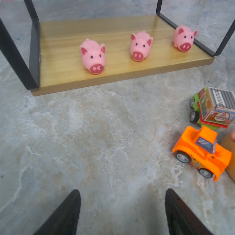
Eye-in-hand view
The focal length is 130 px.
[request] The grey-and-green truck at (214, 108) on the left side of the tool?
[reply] No
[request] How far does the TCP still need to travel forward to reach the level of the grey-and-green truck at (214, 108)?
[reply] About 5.3 centimeters
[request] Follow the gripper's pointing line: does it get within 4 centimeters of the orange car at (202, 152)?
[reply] No
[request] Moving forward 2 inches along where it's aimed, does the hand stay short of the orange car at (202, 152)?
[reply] No
